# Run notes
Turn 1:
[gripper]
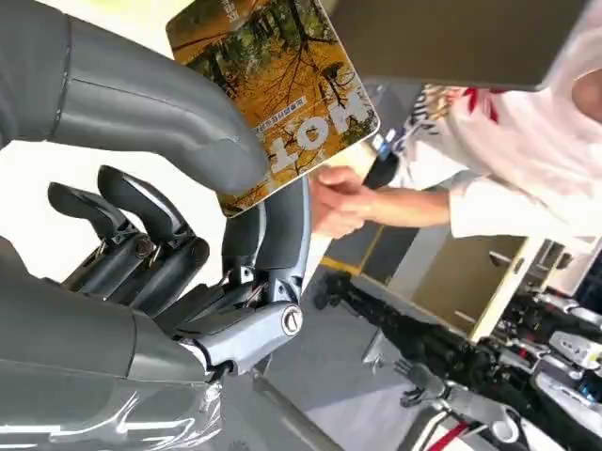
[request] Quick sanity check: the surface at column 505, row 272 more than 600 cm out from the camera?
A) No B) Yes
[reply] A
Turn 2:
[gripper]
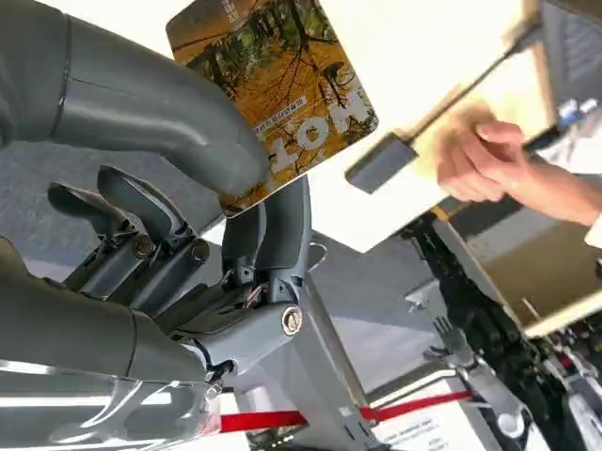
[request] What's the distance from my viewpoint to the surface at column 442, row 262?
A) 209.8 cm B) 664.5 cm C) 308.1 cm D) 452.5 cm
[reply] A
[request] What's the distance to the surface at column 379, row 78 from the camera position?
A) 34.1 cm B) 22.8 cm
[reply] A
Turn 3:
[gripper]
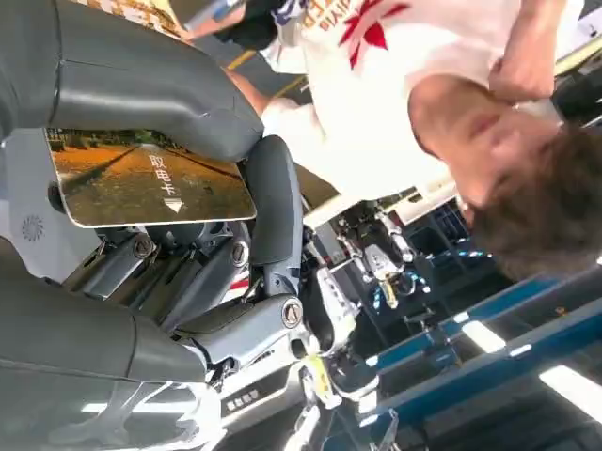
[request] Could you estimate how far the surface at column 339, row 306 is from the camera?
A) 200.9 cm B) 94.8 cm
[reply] A
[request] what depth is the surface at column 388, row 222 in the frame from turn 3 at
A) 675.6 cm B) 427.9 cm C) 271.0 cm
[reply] B
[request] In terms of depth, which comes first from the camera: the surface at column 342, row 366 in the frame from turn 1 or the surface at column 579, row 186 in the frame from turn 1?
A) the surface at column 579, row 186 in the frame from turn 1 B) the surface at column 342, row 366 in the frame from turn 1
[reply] A
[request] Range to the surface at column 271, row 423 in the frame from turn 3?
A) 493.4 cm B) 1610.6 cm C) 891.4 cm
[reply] A
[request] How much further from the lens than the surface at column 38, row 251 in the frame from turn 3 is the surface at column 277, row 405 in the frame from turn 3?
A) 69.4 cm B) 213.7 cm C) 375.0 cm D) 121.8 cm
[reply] C
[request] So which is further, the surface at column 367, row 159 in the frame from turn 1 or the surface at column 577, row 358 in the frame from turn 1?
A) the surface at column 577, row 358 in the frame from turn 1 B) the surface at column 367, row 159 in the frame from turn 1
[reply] A
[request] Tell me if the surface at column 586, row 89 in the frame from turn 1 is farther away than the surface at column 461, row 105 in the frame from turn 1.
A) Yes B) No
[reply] B
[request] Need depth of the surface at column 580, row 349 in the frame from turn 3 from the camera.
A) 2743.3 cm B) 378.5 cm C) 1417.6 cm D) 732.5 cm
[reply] B
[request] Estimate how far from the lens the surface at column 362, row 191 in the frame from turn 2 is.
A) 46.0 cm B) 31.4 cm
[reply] A
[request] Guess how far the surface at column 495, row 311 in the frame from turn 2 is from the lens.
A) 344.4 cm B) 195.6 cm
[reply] B
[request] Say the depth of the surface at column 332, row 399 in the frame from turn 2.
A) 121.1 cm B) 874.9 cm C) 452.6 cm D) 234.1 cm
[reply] A
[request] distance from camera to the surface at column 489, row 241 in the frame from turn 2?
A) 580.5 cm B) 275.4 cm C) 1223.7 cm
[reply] B
